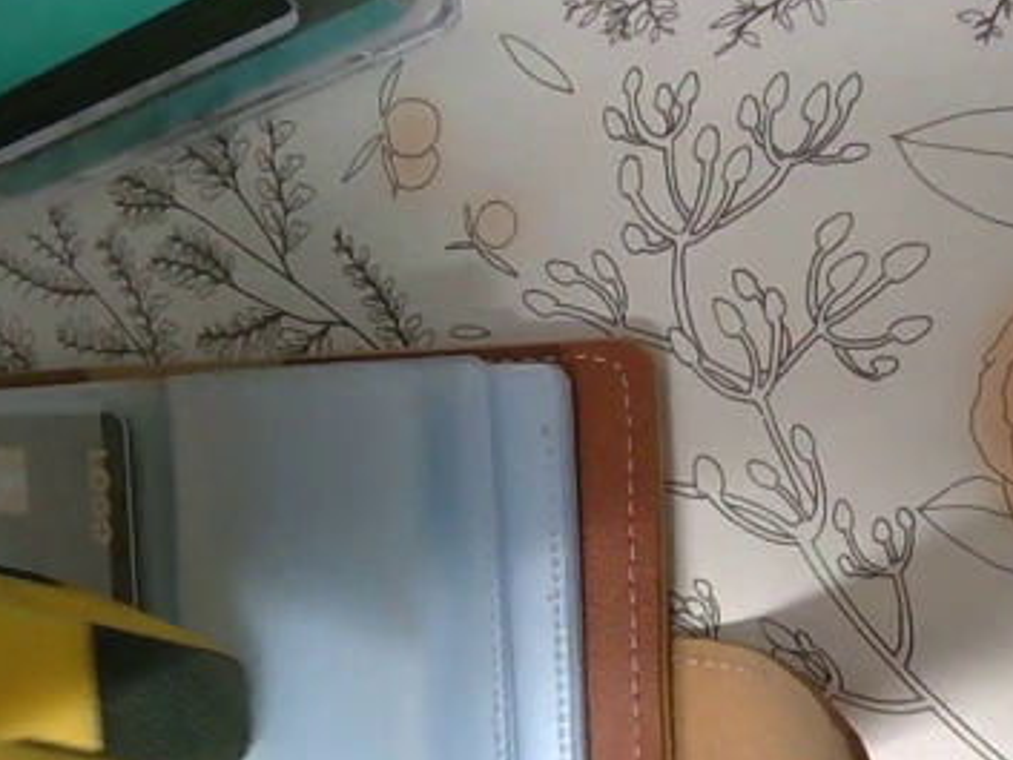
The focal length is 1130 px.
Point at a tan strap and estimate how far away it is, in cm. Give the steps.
Pixel: (764, 744)
Edges: (675, 711), (867, 759)
Span in pixels = √((867 - 675)² + (759 - 711)²) = 198 px
Real span ≈ 2.6 cm
Distance from the camera = focal length · real span / span in pixels = 1130 · 2.6 / 198 = 14.8 cm
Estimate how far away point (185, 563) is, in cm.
17.3
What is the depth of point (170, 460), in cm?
17.4
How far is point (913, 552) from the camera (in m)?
0.141
